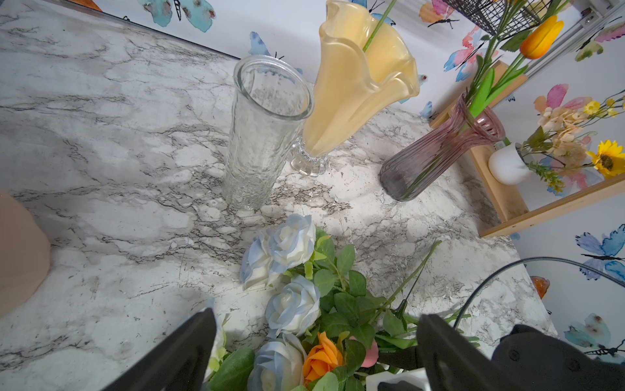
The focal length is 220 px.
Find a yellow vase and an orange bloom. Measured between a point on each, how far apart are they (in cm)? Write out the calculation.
Yellow vase: at (363, 80), depth ≈ 23.4 cm
Orange bloom: at (324, 359), depth ≈ 21.8 cm
Gap in the image plane ≈ 27.1 cm
Depth gap = 23.4 − 21.8 = 1.6 cm
Straight-line distance = √(gap in the image plane² + depth gap²) = √(27.1² + 1.6²) = 27.1 cm
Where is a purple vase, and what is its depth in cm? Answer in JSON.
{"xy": [411, 170], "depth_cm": 42.8}
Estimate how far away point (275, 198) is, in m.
0.380
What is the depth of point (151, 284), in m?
0.263
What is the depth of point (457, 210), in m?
0.588
